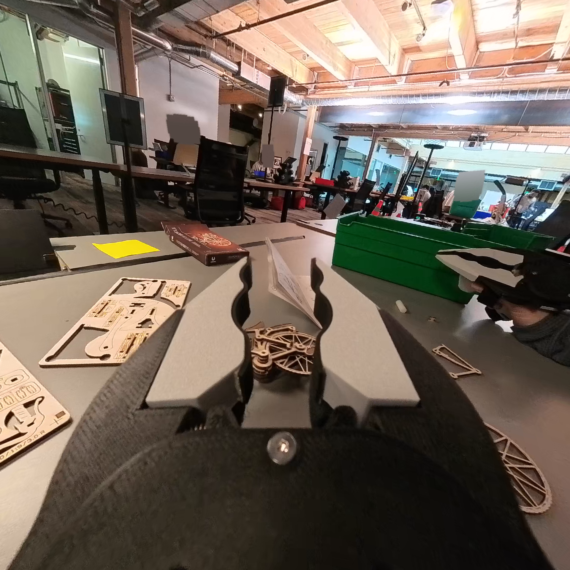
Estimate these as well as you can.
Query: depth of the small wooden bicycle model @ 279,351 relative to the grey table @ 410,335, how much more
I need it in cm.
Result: Approximately 14.4 centimeters.
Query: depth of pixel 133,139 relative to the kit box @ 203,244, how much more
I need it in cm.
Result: Approximately 120.3 centimeters.
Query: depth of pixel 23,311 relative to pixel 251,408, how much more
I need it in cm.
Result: Approximately 5.7 centimeters.
